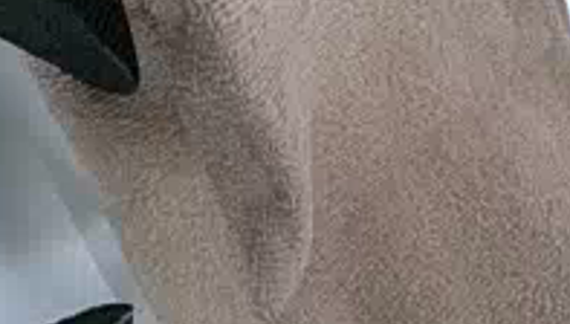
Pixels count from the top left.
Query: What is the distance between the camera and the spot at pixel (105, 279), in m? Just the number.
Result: 0.221
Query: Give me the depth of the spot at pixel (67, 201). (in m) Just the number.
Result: 0.200
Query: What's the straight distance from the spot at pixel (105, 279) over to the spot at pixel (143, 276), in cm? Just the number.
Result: 1.5
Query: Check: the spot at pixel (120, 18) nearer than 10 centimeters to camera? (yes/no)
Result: No.
